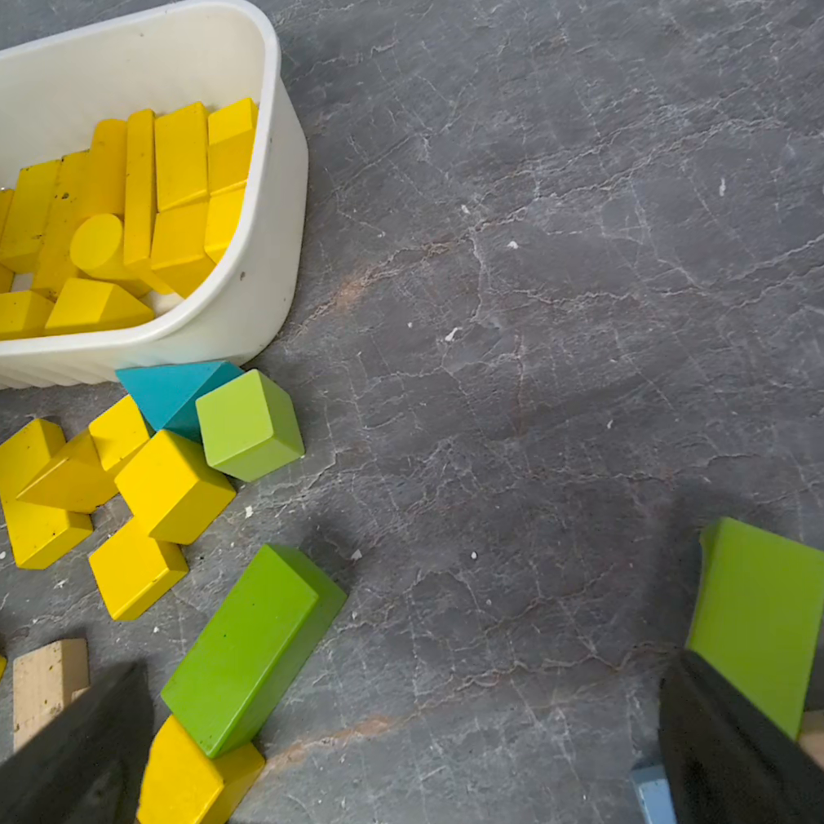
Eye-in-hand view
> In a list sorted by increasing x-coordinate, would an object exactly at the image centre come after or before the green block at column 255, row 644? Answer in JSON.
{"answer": "after"}
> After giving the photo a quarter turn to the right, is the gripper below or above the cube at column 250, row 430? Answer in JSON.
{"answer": "below"}
